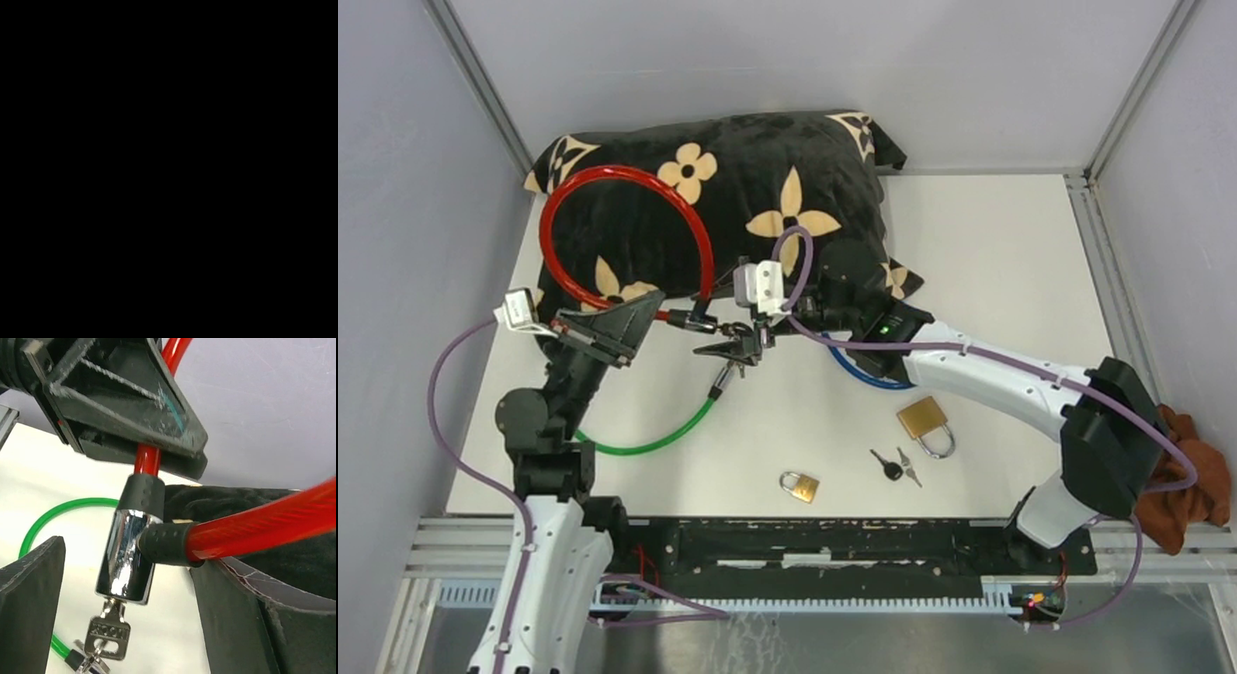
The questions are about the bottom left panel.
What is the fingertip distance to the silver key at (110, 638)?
4.8 centimeters
